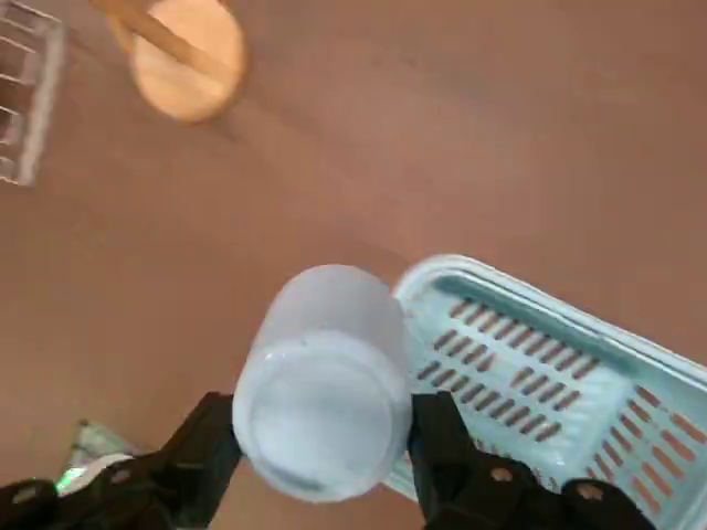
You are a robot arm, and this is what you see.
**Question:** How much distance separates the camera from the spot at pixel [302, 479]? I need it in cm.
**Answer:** 12.2 cm

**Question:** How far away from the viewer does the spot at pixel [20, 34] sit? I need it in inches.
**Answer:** 22.7 in

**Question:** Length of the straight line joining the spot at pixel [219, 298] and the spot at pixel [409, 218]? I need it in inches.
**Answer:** 10.3 in

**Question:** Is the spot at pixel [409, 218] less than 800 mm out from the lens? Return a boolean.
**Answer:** true

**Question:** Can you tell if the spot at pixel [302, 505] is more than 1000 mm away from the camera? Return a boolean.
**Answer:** false

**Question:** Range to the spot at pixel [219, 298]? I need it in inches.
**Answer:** 21.6 in

